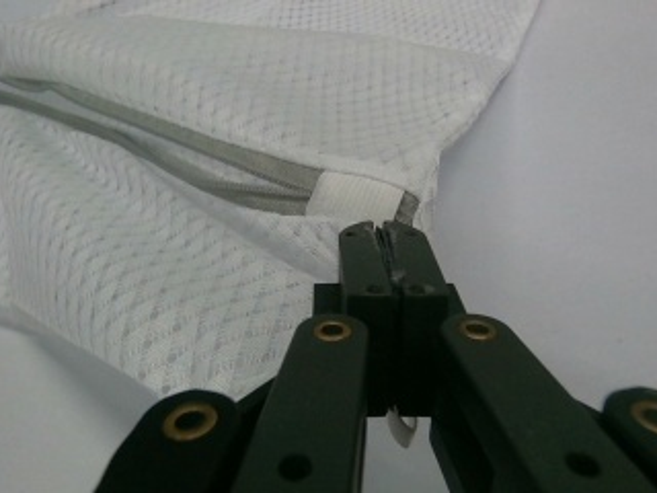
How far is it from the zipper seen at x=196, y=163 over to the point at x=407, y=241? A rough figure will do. 0.12 m
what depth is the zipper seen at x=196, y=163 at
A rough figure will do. 0.19 m
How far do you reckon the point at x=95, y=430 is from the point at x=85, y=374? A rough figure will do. 0.02 m
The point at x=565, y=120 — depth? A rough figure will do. 0.22 m
